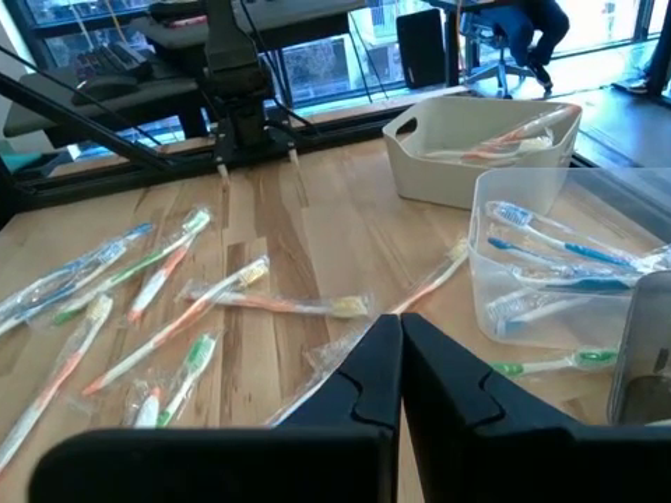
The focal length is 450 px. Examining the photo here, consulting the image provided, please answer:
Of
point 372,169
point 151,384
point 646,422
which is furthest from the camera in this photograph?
point 372,169

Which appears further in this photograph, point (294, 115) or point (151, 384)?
point (294, 115)

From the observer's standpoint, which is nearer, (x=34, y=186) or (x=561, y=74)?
(x=34, y=186)

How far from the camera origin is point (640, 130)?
2508mm

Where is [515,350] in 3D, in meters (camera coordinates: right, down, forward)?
(0.132, 0.072, 0.327)

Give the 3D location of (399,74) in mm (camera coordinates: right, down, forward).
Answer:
(497, -1369, 3497)

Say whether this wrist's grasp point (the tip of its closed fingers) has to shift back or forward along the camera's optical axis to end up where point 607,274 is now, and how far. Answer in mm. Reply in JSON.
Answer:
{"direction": "forward", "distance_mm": 220}

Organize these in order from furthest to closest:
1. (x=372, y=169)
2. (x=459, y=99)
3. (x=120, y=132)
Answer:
(x=120, y=132), (x=372, y=169), (x=459, y=99)

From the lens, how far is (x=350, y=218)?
20.55 inches

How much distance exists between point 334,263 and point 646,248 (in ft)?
0.942

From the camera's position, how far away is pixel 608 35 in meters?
3.427

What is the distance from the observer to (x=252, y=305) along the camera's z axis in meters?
0.419

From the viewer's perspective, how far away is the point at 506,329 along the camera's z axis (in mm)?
335

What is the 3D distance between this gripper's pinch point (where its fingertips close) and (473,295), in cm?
29.0

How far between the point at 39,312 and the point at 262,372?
25.3cm

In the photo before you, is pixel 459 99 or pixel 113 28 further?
pixel 113 28

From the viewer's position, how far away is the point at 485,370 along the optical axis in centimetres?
7.3

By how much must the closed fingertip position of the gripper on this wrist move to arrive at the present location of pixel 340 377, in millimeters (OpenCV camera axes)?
(-16, 2, -36)

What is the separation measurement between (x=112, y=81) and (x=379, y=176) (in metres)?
0.628

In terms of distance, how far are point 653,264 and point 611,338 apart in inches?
3.14

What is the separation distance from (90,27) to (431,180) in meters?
3.489

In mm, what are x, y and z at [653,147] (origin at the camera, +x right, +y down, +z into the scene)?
(1694, -555, 2309)

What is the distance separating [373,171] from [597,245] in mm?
302

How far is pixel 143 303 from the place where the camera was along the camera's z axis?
437 mm

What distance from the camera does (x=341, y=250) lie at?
0.470 m

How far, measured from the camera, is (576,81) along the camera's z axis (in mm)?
3210

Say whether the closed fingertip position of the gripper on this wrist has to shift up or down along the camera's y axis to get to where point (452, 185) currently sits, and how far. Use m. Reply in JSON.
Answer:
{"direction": "up", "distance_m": 0.090}
